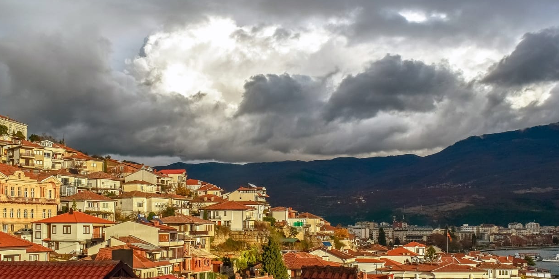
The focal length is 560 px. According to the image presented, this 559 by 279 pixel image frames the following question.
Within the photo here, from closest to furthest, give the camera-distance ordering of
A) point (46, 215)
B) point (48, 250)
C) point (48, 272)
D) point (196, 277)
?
point (48, 272), point (48, 250), point (196, 277), point (46, 215)

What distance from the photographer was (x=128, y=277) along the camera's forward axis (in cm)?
1094

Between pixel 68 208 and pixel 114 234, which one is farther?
pixel 68 208

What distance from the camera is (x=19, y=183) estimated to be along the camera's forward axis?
207 ft

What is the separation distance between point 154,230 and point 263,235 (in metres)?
22.5

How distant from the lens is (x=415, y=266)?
69.9 m

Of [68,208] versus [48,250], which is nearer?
[48,250]

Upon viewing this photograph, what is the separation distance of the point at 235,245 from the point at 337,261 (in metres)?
12.9

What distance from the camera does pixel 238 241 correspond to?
228 feet

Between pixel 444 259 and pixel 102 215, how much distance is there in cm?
4663

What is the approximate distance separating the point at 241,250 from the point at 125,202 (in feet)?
53.4

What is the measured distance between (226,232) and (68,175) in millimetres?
24209

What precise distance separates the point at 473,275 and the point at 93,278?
2468 inches

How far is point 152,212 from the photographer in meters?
71.2

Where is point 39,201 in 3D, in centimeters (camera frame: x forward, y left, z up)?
(6389, 2737, -713)

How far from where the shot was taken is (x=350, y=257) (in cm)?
7438

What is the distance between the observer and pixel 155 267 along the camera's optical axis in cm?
4300

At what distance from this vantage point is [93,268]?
10940 millimetres

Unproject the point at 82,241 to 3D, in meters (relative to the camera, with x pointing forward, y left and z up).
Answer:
(50.96, 17.95, -9.30)

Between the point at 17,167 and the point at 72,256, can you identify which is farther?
the point at 17,167

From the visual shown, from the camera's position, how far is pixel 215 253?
65.6 metres

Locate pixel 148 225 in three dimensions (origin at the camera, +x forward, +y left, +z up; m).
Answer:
(51.27, 12.02, -7.92)

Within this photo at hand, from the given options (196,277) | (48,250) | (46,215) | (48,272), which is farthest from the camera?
(46,215)
